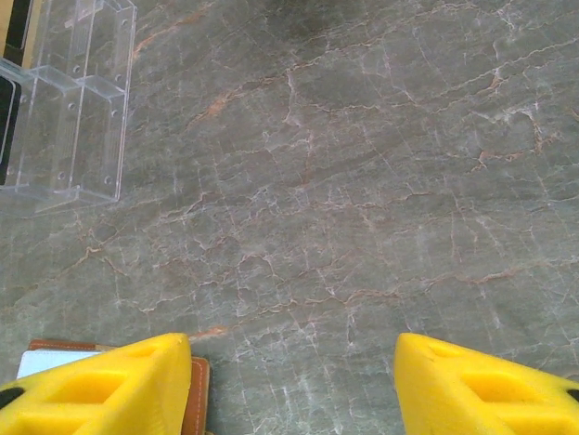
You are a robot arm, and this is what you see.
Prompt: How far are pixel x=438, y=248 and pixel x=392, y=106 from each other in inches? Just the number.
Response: 3.9

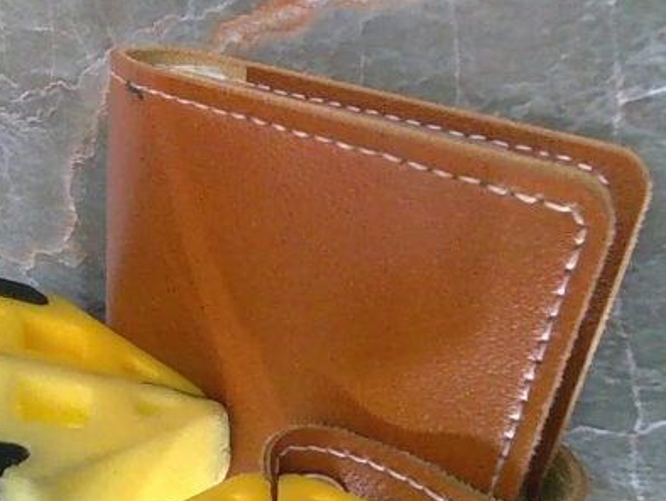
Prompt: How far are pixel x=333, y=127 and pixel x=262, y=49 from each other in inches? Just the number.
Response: 1.1

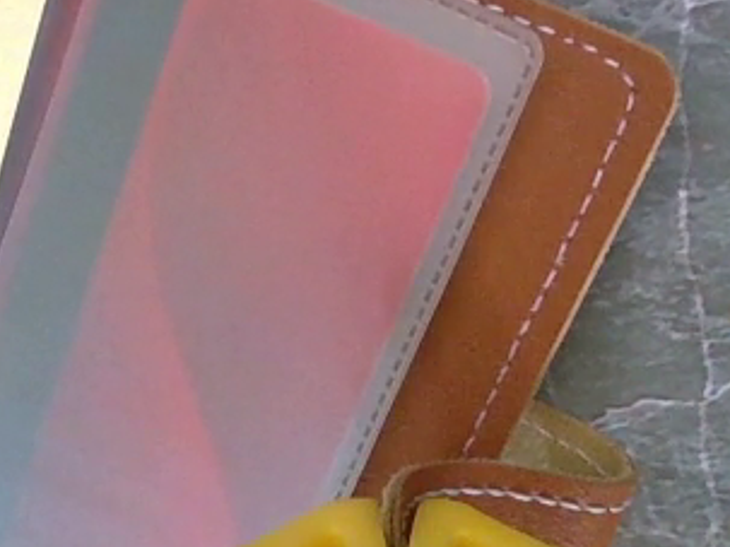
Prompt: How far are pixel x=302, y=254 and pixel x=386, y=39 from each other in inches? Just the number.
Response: 1.0

